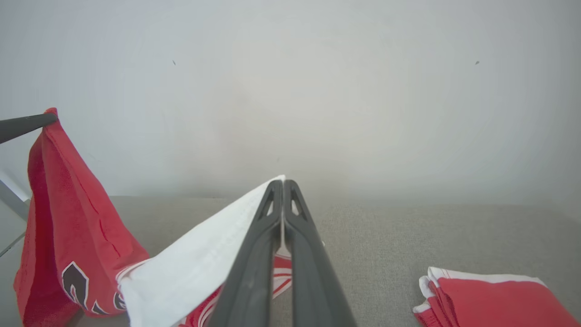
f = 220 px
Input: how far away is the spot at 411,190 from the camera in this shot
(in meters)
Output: 0.544 meters
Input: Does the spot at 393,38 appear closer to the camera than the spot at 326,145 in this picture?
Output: yep
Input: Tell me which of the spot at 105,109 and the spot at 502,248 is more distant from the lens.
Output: the spot at 105,109
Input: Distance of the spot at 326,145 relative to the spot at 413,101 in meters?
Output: 0.191 meters
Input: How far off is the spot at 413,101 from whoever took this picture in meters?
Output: 0.417 meters
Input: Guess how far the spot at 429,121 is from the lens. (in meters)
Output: 0.434 meters
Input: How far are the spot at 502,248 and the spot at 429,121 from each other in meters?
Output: 0.243 meters
